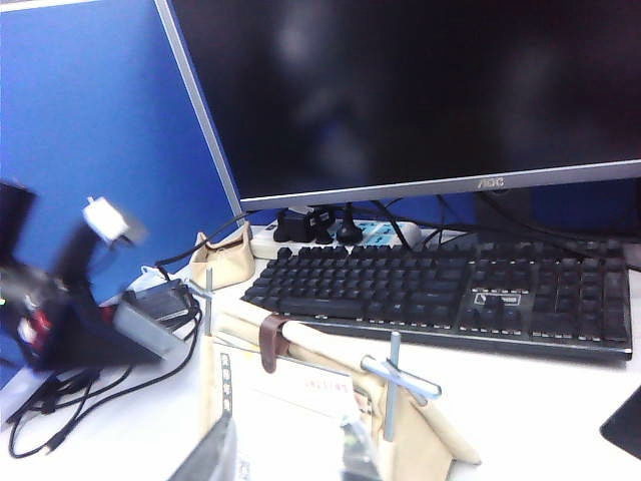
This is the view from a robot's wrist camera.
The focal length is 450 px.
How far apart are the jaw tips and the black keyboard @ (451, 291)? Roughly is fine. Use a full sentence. The separation between the fingertips and the black keyboard @ (451, 291) measures 16 in.
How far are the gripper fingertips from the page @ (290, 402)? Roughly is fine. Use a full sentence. The distance from the fingertips to the page @ (290, 402) is 9 in.
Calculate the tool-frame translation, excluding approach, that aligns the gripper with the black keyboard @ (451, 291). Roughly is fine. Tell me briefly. The gripper should go 5 in right and 8 in down.
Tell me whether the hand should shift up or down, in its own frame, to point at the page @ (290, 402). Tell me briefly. Move down.
